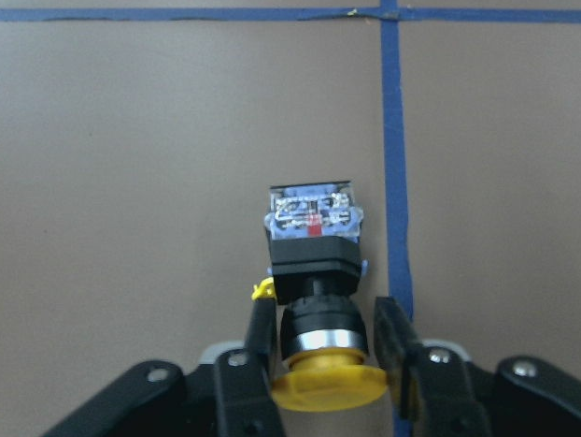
Input: How far is the point at 57,57 from where the picture was taken?
Output: ~9.5 inches
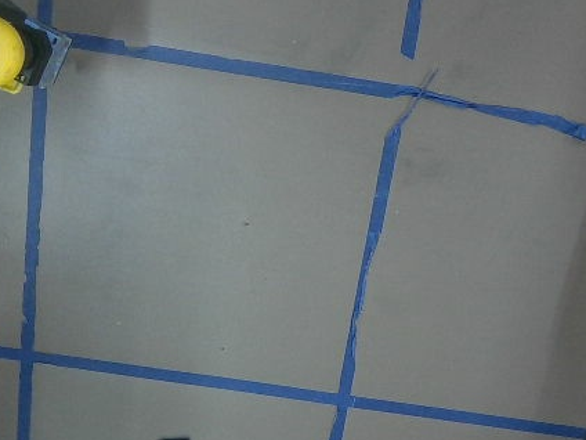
Input: How far is the point at 245,28 from where the picture was taken?
Output: ~16.8 inches
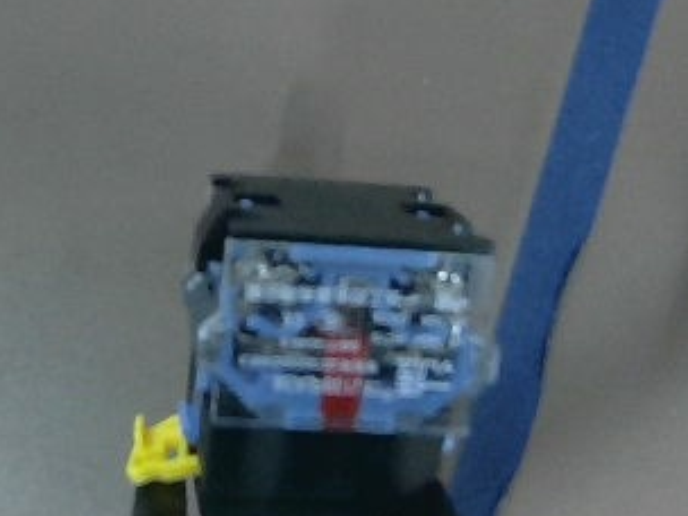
Input: How far is the point at 322,356 from where the picture was taken?
Output: ~5.2 inches
